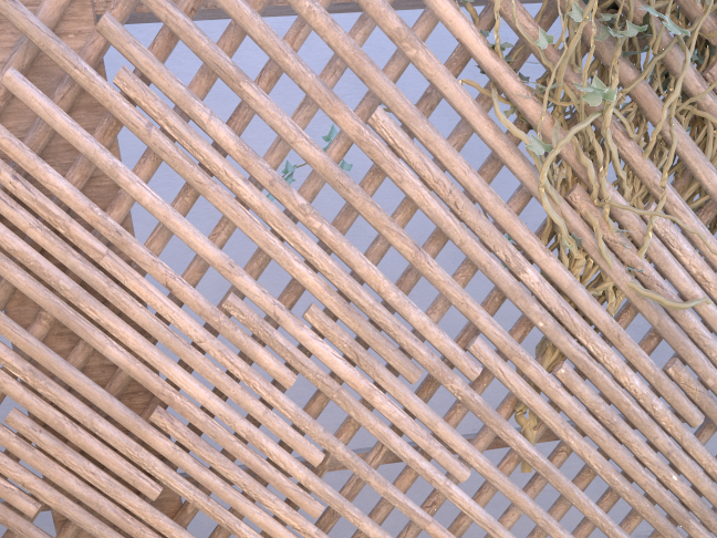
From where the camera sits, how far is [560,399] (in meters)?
1.88

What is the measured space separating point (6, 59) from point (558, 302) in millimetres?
1019

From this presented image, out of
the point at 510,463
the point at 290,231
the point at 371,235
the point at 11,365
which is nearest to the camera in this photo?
the point at 11,365

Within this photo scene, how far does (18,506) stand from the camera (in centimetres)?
165

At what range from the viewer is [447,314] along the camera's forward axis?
331 cm

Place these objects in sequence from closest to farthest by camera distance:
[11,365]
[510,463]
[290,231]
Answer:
1. [11,365]
2. [290,231]
3. [510,463]

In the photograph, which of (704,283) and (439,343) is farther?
(704,283)

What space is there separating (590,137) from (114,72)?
1.78 meters

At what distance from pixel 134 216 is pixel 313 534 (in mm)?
1698

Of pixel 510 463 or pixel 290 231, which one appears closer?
pixel 290 231

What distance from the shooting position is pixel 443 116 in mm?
3325

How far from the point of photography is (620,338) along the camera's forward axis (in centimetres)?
190

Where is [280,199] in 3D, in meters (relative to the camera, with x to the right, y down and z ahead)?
(-0.13, -0.11, 1.78)

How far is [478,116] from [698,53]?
1.43ft

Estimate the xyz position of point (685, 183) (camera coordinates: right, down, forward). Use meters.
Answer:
(0.63, -0.15, 2.00)

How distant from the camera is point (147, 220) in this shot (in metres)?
3.22

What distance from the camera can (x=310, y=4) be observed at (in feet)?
5.89

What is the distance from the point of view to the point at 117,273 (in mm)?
1709

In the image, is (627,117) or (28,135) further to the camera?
(627,117)

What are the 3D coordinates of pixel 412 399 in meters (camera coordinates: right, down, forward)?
(0.10, 0.23, 1.81)

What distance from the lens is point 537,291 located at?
187 centimetres

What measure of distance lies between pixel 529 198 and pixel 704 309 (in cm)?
41

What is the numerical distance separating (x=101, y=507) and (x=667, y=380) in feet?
3.77
